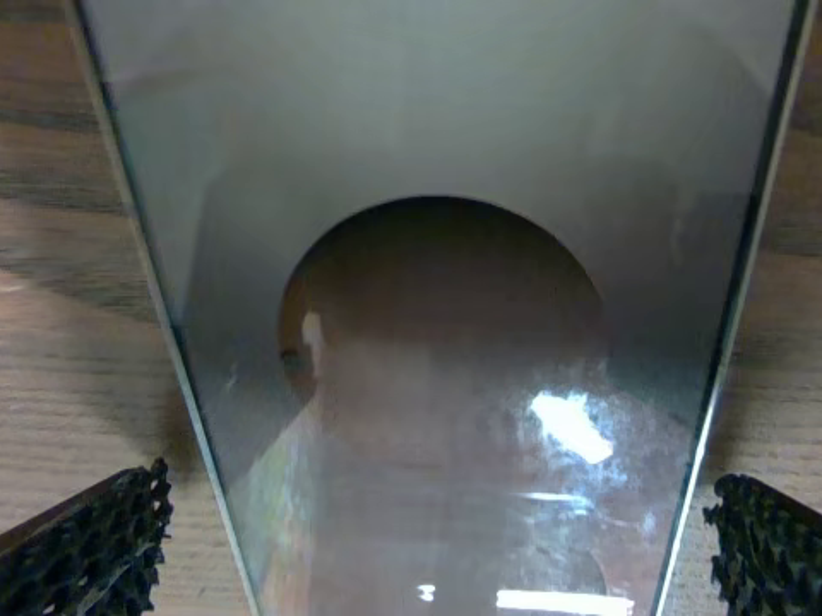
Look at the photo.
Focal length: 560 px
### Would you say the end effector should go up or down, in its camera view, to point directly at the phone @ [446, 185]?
Go up.

